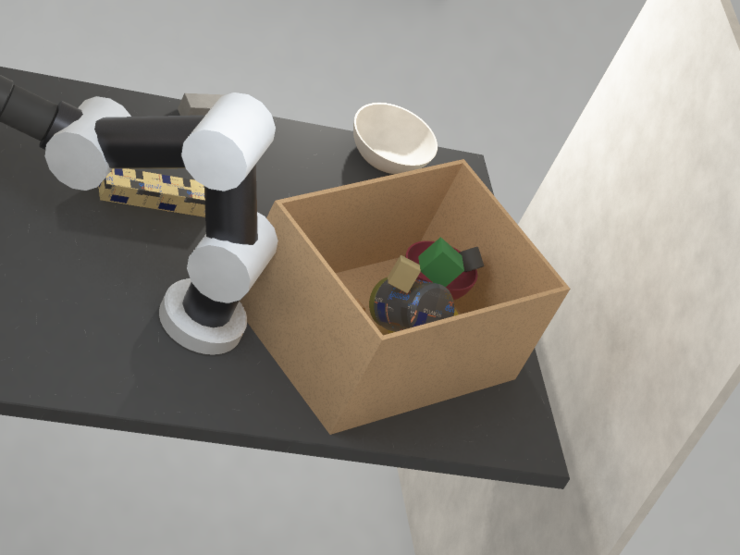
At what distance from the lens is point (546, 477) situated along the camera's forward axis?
160.41 inches

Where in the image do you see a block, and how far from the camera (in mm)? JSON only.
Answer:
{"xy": [403, 274], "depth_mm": 3985}

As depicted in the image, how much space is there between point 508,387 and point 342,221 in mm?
391

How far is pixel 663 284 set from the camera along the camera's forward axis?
4194 mm

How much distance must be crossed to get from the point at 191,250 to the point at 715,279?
84.1 centimetres

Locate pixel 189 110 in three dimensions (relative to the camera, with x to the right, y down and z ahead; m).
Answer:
(-0.306, -0.283, 4.325)

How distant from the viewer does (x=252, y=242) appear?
387.2 centimetres

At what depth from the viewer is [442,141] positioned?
593.3cm

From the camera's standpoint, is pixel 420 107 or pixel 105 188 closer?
pixel 105 188

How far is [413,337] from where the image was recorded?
386.5 cm

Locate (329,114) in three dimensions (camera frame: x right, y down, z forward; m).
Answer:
(-0.092, -0.374, 5.845)

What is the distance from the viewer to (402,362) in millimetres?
3908

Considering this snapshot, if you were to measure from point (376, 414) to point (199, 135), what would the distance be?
560 mm

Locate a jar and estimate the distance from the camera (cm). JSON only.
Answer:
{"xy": [410, 305], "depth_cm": 399.1}

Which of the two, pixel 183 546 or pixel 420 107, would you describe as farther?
pixel 420 107

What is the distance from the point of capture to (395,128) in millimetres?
4514

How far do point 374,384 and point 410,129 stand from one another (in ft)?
2.433

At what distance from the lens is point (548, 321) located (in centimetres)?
410.9

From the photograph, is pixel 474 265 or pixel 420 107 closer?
pixel 474 265
